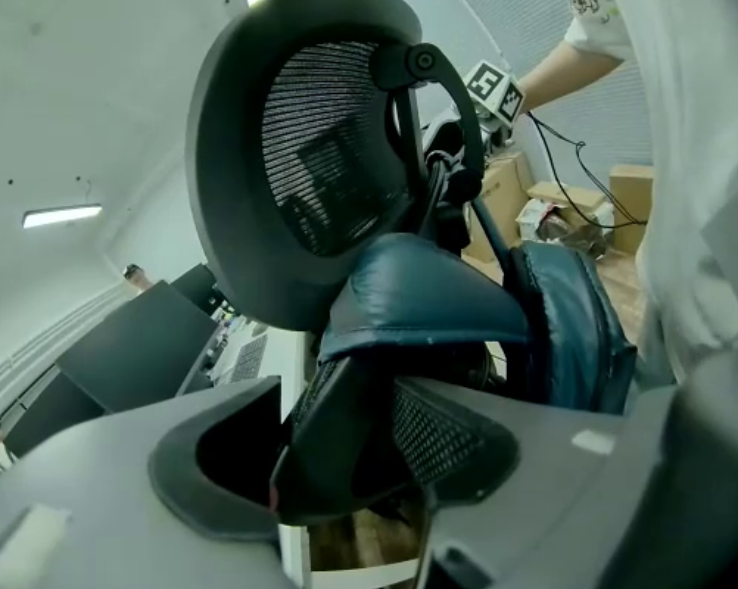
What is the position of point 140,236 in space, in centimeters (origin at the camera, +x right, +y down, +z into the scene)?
(-337.2, -81.1, 220.8)

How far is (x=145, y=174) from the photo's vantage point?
6.143 feet

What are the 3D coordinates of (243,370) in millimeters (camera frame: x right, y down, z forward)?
(-401, 258, 643)

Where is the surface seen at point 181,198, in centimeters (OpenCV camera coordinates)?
(-256.0, -131.5, 224.1)

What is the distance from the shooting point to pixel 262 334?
0.803 meters

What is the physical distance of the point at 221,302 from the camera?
140.3 centimetres

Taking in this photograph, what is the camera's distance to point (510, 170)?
4.119 ft

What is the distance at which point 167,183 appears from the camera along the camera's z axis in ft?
6.790

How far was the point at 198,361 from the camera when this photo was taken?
625 millimetres

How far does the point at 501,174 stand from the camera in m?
1.251

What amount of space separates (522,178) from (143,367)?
217.2cm

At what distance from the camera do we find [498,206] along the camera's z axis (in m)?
1.356

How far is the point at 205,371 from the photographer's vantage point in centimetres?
83.9
